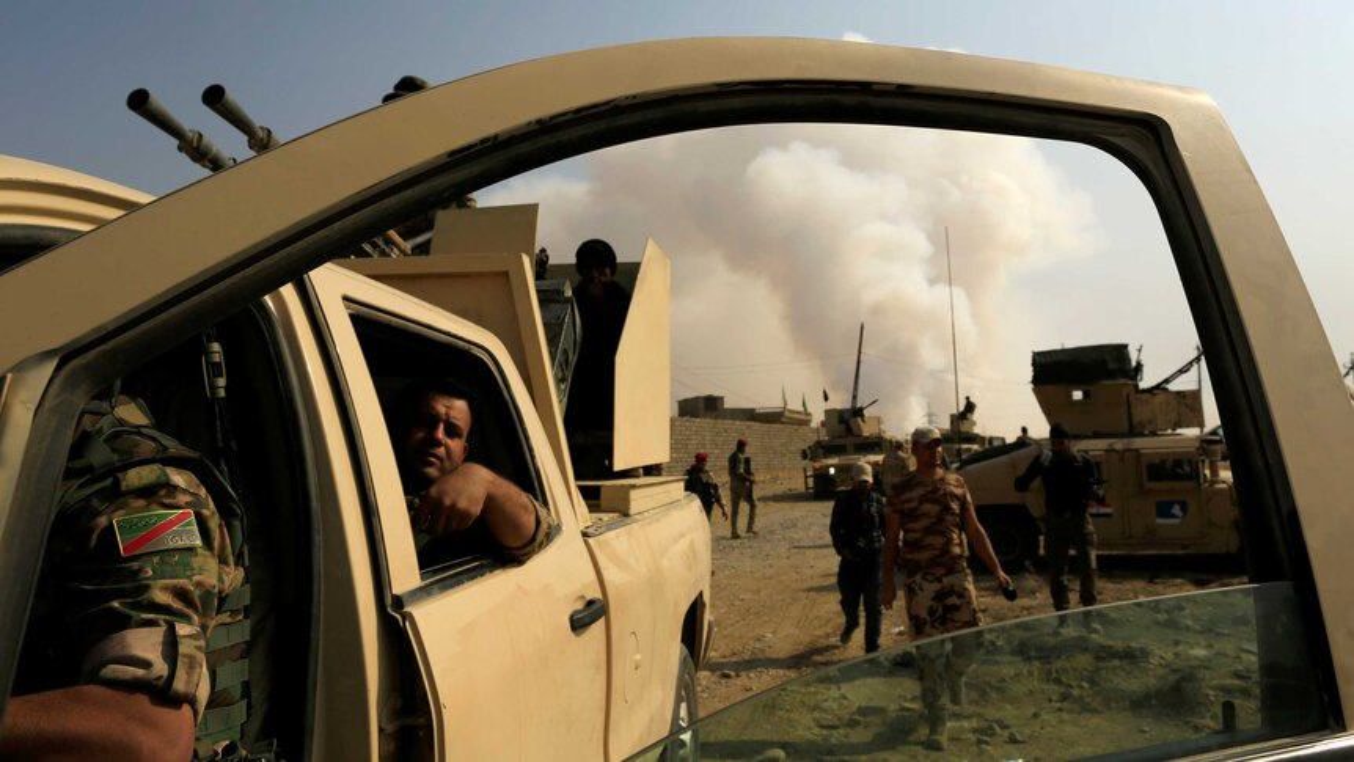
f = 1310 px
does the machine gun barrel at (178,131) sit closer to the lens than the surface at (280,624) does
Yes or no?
No

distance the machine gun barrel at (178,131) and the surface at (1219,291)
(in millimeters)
2860 mm

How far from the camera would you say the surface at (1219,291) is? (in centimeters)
280.3 cm

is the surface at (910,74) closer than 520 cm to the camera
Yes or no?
Yes

